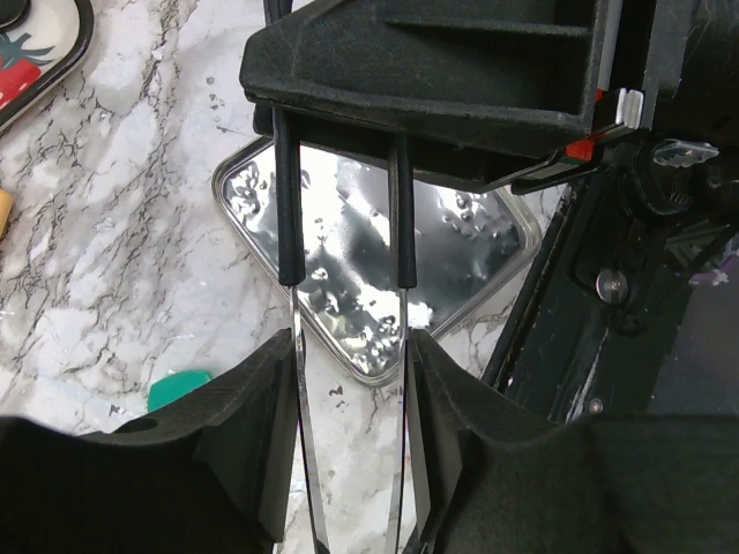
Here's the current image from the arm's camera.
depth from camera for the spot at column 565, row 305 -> 0.359 meters
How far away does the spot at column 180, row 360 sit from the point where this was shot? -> 0.285 meters
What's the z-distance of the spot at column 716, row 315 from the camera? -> 0.394 meters
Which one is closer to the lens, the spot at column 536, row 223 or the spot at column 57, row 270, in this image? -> the spot at column 57, row 270
